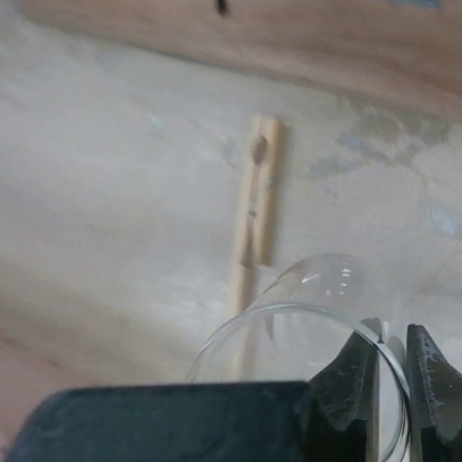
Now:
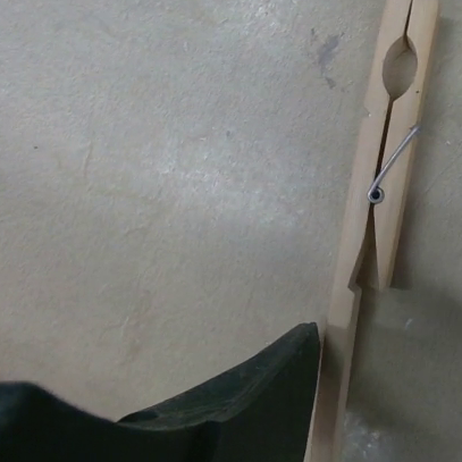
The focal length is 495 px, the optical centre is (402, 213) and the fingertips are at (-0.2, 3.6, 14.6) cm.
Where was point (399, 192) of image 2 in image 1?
[264, 213]
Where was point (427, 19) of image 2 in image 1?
[272, 127]
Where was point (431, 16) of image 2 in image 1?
[274, 125]
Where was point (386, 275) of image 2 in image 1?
[257, 254]
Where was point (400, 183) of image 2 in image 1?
[264, 209]
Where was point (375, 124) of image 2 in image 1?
[248, 178]
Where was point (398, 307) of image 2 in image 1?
[270, 278]
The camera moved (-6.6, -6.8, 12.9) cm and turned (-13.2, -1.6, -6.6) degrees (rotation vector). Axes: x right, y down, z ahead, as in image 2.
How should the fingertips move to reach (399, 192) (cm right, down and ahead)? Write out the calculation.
Match in image 1: (264, 213)
Lens distortion: small
With the camera's turn undone = (264, 213) rotated by (13.2, 1.6, 6.6) degrees = (282, 82)
Shift in x = 282 - 399 = -117 px
Pixels from centre = 282 - 402 = -120 px
Depth = (focal length × move right - pixels from centre × move ahead) / shift = (495 × (-6.6) - (-120) × 12.9) / (-117) = (-3267 - (-1548)) / (-117) = -1719 / (-117) = 14.7 cm
Right of the camera = (x - centre x) × depth / focal length = (399 - 402) × 14.7 / 495 = -0.1 cm
Down from the camera = (y - centre y) × depth / focal length = (192 - 213) × 14.7 / 495 = -0.6 cm
Offset = (right, down, depth) - fingertips = (-0.1, -0.6, 14.7) - (-0.2, 3.6, 14.6) = (0.1, -4.2, 0.1) cm
Between the fingers? no
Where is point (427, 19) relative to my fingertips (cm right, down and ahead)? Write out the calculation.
Match in image 1: (272, 127)
Lens distortion: small
With the camera's turn undone = (272, 127) rotated by (13.2, 1.6, 6.6) degrees = (296, -11)
Shift in x = 296 - 427 = -131 px
Pixels from centre = 296 - 402 = -106 px
Depth = (focal length × move right - pixels from centre × move ahead) / shift = (495 × (-6.6) - (-106) × 12.9) / (-131) = (-3267 - (-1367.4)) / (-131) = -1899.6 / (-131) = 14.5 cm
Right of the camera = (x - centre x) × depth / focal length = (427 - 402) × 14.5 / 495 = 0.7 cm
Down from the camera = (y - centre y) × depth / focal length = (19 - 213) × 14.5 / 495 = -5.7 cm
Offset = (right, down, depth) - fingertips = (0.7, -5.7, 14.5) - (-0.2, 3.6, 14.6) = (0.9, -9.3, -0.1) cm
Between the fingers? no
